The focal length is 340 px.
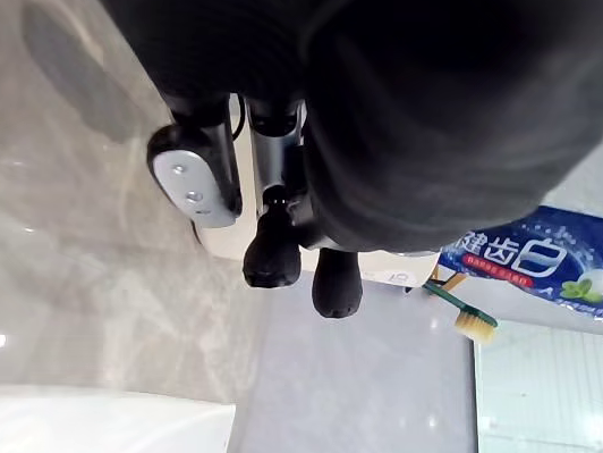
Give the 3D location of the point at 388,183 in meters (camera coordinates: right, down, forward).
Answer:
(0.016, -0.008, 0.065)

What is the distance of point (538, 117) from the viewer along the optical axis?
0.05 metres

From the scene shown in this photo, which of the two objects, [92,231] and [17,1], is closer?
[17,1]

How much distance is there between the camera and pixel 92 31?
114mm

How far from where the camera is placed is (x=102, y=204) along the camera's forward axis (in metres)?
0.13

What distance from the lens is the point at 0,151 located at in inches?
3.62

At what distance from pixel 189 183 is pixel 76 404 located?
0.09 m

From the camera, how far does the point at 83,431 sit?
0.442 ft

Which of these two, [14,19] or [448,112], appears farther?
[14,19]

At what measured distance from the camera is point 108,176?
0.423 ft

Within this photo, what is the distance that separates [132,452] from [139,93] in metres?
0.17

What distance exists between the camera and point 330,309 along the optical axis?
11.6 cm

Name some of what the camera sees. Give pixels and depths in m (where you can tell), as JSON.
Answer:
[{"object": "toothbrush", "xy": [463, 309]}, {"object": "tube", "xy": [548, 262], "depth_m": 0.142}]

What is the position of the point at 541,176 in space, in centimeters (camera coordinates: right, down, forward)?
(4.3, -0.9, 5.9)

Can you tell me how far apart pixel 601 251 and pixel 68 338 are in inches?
7.98

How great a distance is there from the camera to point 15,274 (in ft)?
0.33

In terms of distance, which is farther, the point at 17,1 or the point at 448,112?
the point at 17,1

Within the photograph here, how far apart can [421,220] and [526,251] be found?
0.11m
